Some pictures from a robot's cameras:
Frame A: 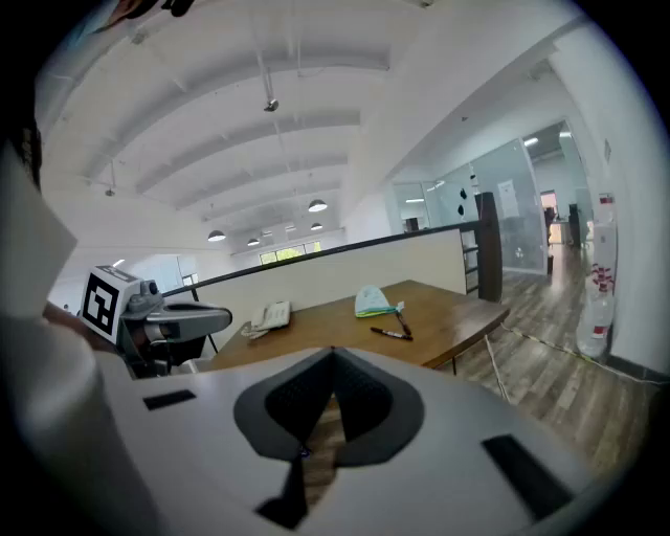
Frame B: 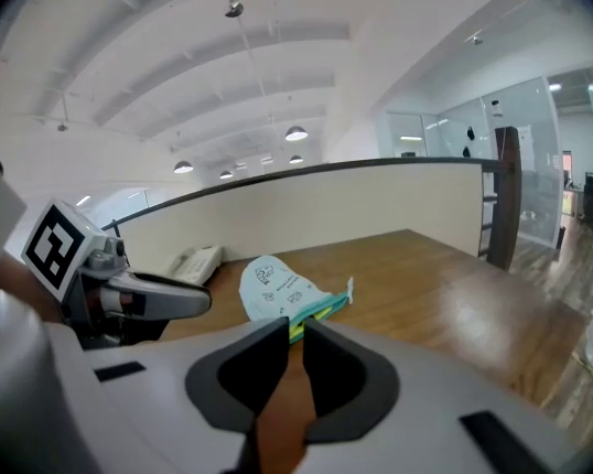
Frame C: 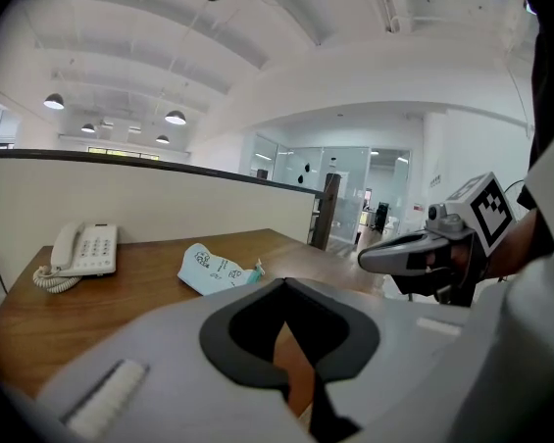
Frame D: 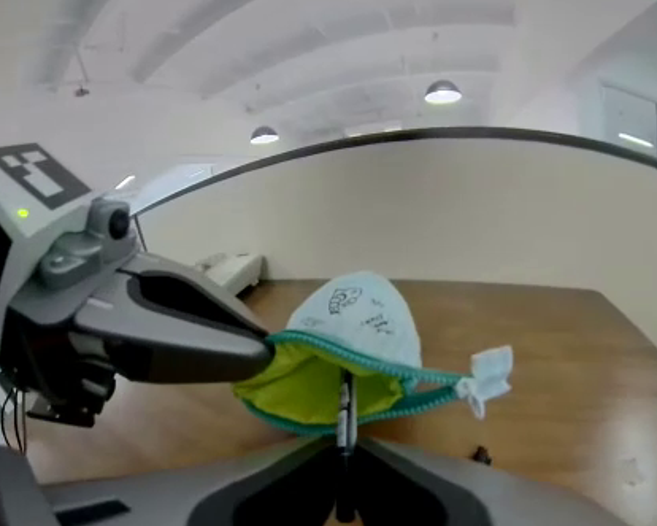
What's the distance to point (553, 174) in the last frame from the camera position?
About 0.31 m.
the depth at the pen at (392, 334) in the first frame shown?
About 0.42 m.
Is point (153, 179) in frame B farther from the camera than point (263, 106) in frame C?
Yes.
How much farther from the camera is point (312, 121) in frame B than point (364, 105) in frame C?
2.64 m.
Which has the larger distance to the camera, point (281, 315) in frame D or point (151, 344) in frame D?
Point (281, 315) in frame D.
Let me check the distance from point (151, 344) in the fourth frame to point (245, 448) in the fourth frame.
About 0.13 m.
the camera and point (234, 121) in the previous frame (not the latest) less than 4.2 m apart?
Yes.
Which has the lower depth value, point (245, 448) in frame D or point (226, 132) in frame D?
Point (245, 448) in frame D.
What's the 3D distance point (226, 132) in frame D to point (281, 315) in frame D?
About 5.27 m.
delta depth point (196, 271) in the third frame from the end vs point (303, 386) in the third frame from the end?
About 0.28 m.
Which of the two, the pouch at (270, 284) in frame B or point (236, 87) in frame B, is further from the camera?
Point (236, 87) in frame B.
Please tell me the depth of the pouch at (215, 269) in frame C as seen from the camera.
About 0.33 m.
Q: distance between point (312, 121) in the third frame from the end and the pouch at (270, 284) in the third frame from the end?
About 4.92 m.
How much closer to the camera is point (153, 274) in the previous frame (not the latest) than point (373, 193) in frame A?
3.45 m.
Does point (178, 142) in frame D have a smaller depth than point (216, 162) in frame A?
No.
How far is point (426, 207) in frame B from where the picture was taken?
About 0.57 m.
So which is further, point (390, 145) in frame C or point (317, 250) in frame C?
Point (390, 145) in frame C.
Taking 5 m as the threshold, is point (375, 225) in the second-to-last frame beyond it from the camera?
No.
